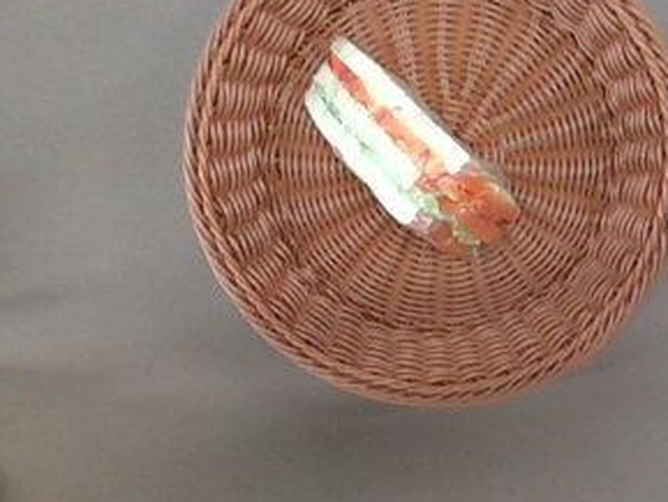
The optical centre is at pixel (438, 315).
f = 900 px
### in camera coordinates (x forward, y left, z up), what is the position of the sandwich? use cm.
(46.4, 1.7, 8.6)

